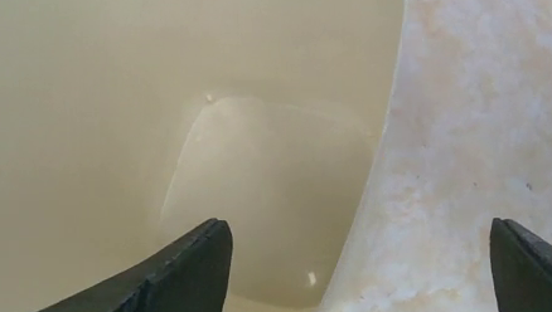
### From the viewpoint of this shot, is the spot at pixel (461, 180) under 25 cm away? Write 1 for yes and 0 for no.
0

### Guess how far the spot at pixel (323, 203) is from the lens. Report lengths in cm. Answer in a sentence.
The depth of the spot at pixel (323, 203) is 45.9 cm.

### How much more distant from the viewpoint is the spot at pixel (143, 227) than the spot at pixel (102, 302)? Report lengths in cm. Answer in a sentence.
Relative to the spot at pixel (102, 302), the spot at pixel (143, 227) is further back by 36.1 cm.

### Depth estimate for the spot at pixel (59, 262), please. Report lengths in cm. Answer in a sentence.
The depth of the spot at pixel (59, 262) is 34.7 cm.

### What distance separates the spot at pixel (143, 227) from the spot at pixel (59, 262)? Report lengths in cm. Answer in a sentence.
Measured point to point, the spot at pixel (143, 227) and the spot at pixel (59, 262) are 10.9 cm apart.

### distance from camera to the spot at pixel (537, 68)? Report lengths in cm. Answer in a sentence.
The spot at pixel (537, 68) sits 45.1 cm from the camera.

### Give the depth of the spot at pixel (403, 284) relative to the camera. Report lengths in cm. Answer in a sentence.
The camera depth at the spot at pixel (403, 284) is 42.9 cm.

